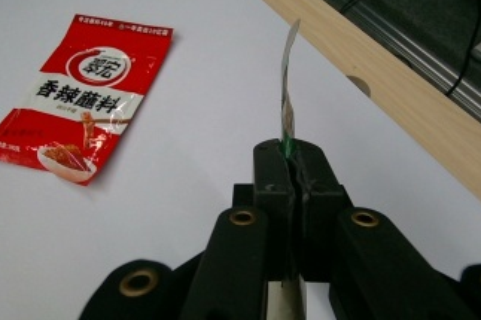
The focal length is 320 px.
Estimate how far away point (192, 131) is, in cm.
37.6
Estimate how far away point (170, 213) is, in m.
0.33
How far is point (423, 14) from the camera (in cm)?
133.5
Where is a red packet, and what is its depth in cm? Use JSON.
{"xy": [57, 136], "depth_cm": 35.8}
